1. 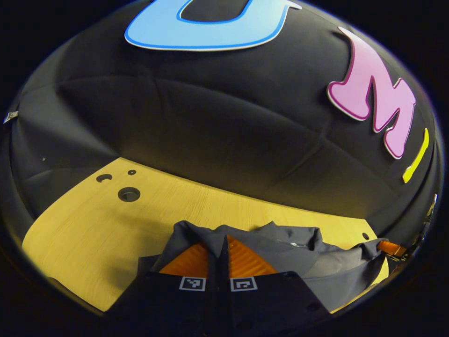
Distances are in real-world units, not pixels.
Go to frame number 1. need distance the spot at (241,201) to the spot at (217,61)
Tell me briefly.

Around 0.351 m.

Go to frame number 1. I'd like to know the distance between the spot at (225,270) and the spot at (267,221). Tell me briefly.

Around 0.281 m, point to point.

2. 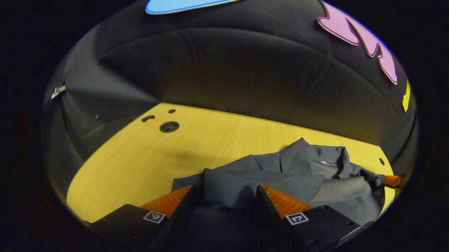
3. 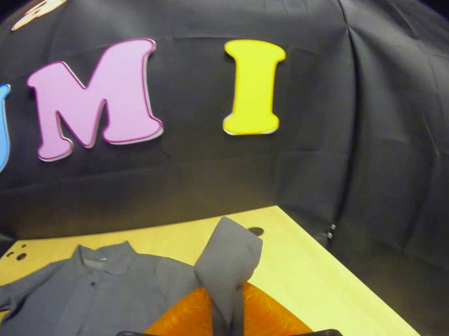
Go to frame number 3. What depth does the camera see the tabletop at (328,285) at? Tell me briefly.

About 0.315 m.

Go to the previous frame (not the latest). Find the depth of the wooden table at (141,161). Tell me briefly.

It's about 0.209 m away.

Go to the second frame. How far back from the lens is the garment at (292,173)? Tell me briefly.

About 0.192 m from the camera.

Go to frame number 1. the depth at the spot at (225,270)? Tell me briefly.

0.078 m.

